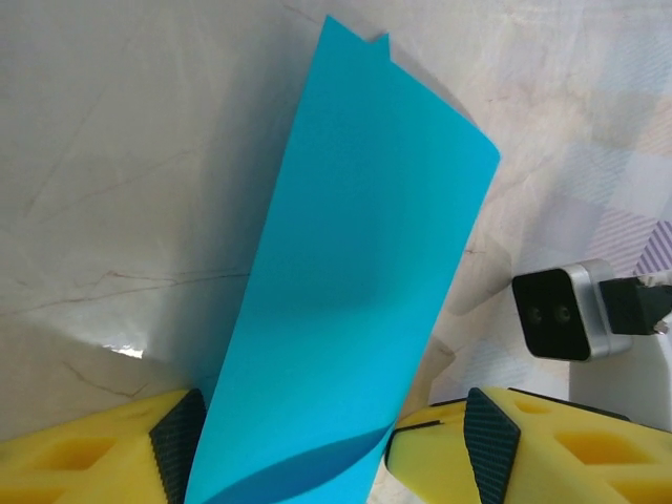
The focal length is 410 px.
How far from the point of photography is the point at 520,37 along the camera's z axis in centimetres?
13.3

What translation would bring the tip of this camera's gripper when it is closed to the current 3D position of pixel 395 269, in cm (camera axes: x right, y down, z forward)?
(1.7, -3.1, 2.3)

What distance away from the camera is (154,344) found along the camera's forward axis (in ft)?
0.265

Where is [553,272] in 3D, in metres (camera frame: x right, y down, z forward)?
(0.101, 0.009, 0.186)

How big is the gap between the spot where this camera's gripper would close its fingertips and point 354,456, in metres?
0.053

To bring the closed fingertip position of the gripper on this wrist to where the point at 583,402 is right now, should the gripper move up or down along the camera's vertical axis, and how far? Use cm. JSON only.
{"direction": "down", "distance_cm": 3.6}

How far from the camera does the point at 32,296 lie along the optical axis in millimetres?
63

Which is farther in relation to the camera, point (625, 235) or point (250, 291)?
point (625, 235)

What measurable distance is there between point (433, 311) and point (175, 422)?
8.9 centimetres

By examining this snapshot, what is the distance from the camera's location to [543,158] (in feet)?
0.602

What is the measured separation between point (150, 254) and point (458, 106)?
0.097 m

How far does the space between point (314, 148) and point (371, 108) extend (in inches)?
0.67

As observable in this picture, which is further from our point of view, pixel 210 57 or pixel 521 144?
pixel 521 144

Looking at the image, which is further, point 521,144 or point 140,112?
point 521,144

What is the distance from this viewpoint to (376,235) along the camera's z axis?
105 millimetres

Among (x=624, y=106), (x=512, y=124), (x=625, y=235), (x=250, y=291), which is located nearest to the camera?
(x=250, y=291)

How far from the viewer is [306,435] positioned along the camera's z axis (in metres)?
0.112

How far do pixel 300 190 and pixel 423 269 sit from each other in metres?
0.056

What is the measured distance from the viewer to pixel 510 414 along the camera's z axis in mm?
74

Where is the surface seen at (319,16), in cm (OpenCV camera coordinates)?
(-0.2, -4.6, 8.0)

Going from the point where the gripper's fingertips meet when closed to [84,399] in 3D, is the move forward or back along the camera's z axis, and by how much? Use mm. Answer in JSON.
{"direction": "back", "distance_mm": 18}

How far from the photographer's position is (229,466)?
0.095 meters

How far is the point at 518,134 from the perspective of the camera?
0.517ft

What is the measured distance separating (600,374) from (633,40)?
17.0cm

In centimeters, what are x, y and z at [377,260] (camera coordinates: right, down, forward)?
(1.2, 0.2, 10.9)

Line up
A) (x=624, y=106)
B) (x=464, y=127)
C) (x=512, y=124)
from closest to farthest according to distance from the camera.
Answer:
(x=464, y=127) → (x=512, y=124) → (x=624, y=106)

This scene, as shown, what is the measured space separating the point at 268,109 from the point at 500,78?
3.62 inches
